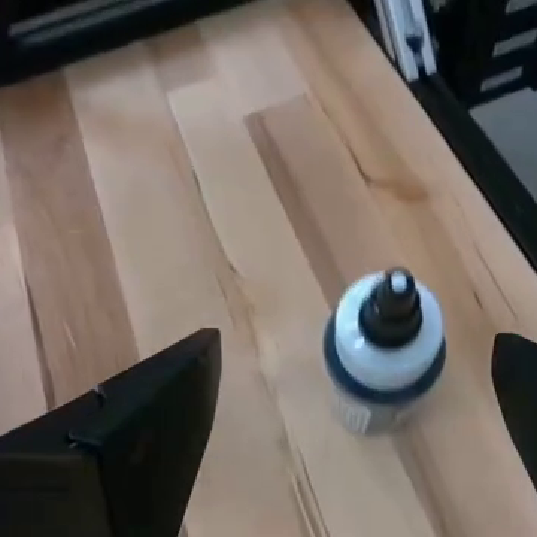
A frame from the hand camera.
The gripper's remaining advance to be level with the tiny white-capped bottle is 6 mm.
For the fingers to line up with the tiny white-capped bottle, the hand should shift 4 mm to the right.
